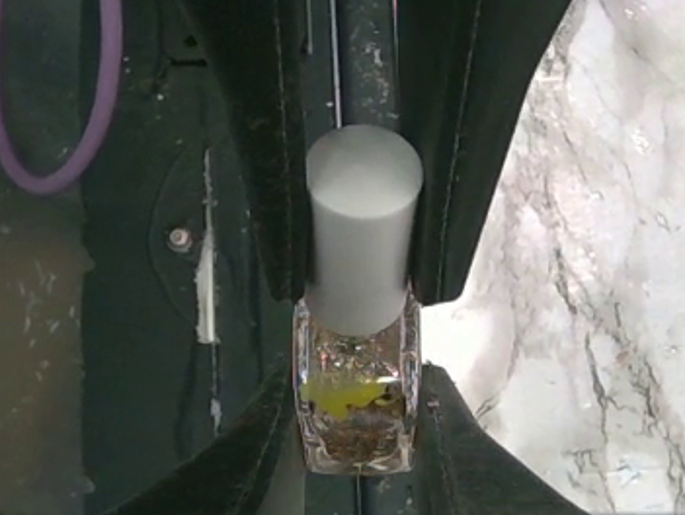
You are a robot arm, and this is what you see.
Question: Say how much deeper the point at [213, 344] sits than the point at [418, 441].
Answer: 232mm

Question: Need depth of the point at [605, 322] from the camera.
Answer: 333mm

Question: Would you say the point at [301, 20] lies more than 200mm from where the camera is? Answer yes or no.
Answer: no

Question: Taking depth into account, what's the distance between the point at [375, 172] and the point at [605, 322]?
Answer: 265mm

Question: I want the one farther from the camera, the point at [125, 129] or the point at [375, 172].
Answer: the point at [125, 129]

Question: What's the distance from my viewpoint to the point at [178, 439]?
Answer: 350mm

